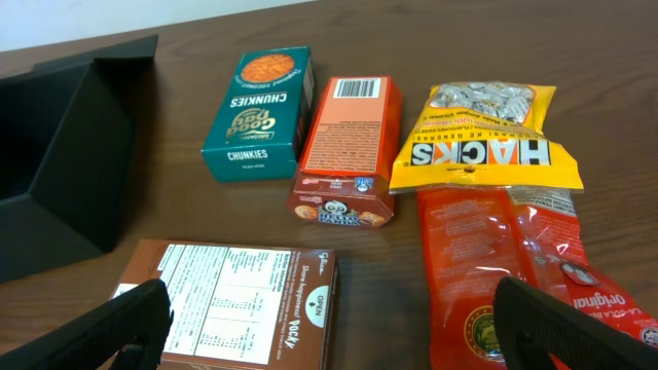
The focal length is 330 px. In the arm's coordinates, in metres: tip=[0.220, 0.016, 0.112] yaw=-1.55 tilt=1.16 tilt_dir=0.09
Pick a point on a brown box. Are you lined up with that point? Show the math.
Brown box: at (339, 194)
Going straight down, the gripper lands: below the image
Error right in the image ≈ -0.004 m
Error up in the image ≈ 0.112 m
Image right, in the arm's axes = (cos(yaw), sin(yaw)) = (cos(-1.55), sin(-1.55)) = (0.021, -1.000)
Image up, in the arm's axes = (-sin(yaw), cos(yaw)) = (1.000, 0.021)
Move = error right × image right + error up × image up = -0.004 × (0.021, -1.000) + 0.112 × (1.000, 0.021) = (0.112, 0.006) m
New position = tip + move = (0.220, 0.016) + (0.112, 0.006) = (0.332, 0.022) m
Distance to move = √(0.112² + 0.006²) = 0.112 m
Lined up (within 0.02 m)? 0.112 ≥ 0.02, so no
